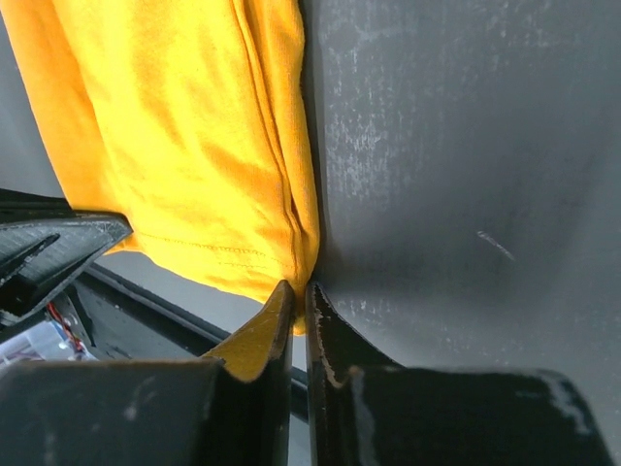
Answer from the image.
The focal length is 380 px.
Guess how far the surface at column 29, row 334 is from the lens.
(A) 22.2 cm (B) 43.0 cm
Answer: B
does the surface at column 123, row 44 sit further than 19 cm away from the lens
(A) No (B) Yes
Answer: A
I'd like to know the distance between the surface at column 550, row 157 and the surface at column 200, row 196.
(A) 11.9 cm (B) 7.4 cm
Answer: A
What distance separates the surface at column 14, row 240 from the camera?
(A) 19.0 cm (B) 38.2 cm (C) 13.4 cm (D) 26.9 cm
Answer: A
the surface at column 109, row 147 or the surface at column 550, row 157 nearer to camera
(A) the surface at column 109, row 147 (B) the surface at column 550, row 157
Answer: B
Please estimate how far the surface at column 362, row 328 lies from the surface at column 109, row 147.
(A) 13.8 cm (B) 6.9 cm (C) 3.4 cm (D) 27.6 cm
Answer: A
